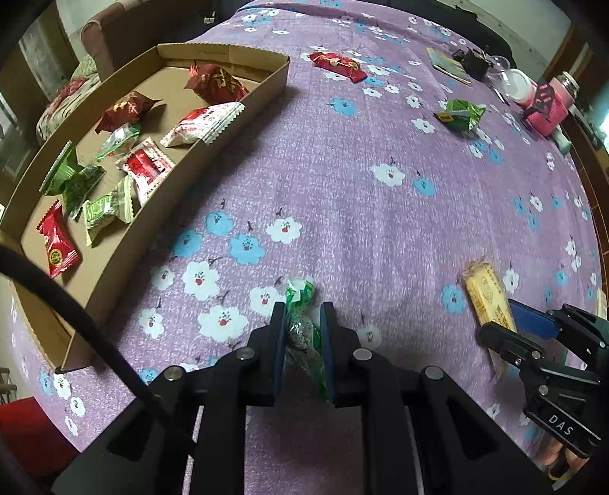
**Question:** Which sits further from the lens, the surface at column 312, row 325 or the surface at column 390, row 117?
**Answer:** the surface at column 390, row 117

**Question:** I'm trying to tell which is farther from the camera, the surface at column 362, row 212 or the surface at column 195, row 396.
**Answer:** the surface at column 362, row 212

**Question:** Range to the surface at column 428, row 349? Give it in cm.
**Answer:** ~12.6 centimeters

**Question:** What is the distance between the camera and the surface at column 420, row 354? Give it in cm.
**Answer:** ~12.5 centimeters

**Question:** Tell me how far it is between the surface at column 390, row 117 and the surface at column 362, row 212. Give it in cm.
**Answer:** ~12.1 centimeters

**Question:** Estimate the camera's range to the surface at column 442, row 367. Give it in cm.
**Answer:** ~12.2 centimeters

